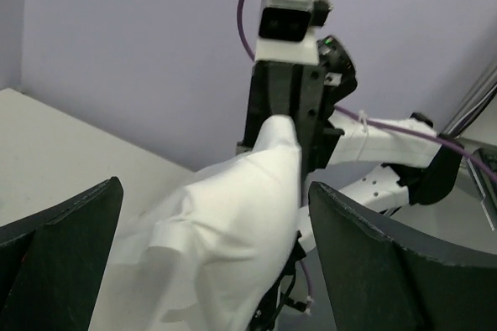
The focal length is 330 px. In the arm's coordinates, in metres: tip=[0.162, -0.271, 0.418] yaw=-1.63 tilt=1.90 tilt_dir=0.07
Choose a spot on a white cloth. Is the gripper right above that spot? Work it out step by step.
White cloth: pixel (206, 252)
Going straight down, the gripper lands at: (170, 285)
Offset right in the image ~ 0.016 m
Offset up in the image ~ 0.019 m
Image right, in the arm's axes = (cos(yaw), sin(yaw)) = (cos(-1.63), sin(-1.63)) = (-0.059, -0.998)
Image up, in the arm's axes = (-sin(yaw), cos(yaw)) = (0.998, -0.059)
Move = offset right * image right + offset up * image up = 0.016 * (-0.059, -0.998) + 0.019 * (0.998, -0.059) = (0.018, -0.017) m
Target = tip + move = (0.162, -0.271) + (0.018, -0.017) = (0.180, -0.288) m
Distance to move = sqrt(0.018**2 + (-0.017)**2) = 0.025 m
Lined up (within 0.02 m)? 0.025 >= 0.02, so no
